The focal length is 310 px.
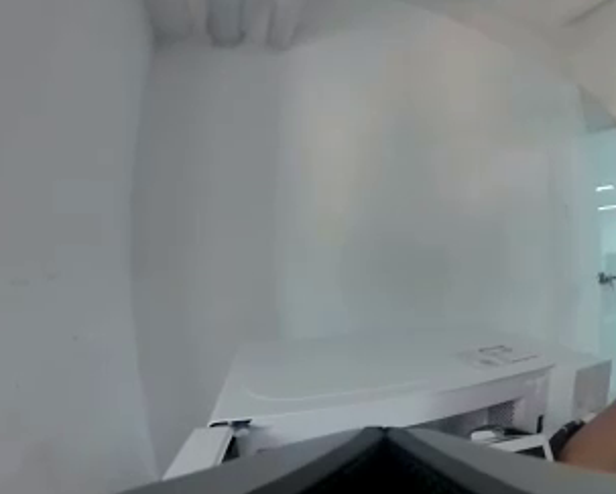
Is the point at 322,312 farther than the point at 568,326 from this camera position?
No

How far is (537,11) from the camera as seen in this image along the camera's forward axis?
122.7cm

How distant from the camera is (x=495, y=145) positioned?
1322 millimetres

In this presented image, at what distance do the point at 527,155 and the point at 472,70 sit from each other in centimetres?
54.3

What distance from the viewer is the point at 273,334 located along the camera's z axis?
1086 mm

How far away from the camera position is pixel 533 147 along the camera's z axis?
1378 millimetres

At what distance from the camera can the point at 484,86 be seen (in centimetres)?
134.3

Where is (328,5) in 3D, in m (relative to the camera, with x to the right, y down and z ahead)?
(0.039, -1.089, 1.226)

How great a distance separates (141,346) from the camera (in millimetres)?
1011

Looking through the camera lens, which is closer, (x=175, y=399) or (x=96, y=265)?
(x=96, y=265)

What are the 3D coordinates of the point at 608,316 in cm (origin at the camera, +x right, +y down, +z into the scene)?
(202.7, 43.8, 143.0)

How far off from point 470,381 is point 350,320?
879 mm

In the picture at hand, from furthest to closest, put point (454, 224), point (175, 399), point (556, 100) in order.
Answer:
point (556, 100) > point (454, 224) > point (175, 399)

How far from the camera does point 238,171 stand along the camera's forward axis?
111.7 centimetres

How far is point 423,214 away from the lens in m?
1.219

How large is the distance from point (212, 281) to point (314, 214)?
16.89 inches

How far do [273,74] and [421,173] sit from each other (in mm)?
720

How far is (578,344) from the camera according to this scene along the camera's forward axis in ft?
4.420

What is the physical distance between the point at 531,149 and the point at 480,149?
15.61 inches

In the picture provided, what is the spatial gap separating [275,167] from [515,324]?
132.3cm

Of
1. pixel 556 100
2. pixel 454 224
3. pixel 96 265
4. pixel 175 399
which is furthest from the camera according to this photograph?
pixel 556 100

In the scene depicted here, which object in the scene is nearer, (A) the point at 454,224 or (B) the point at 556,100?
(A) the point at 454,224

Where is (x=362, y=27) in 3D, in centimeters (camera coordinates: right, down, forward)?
(20.0, -99.9, 124.5)
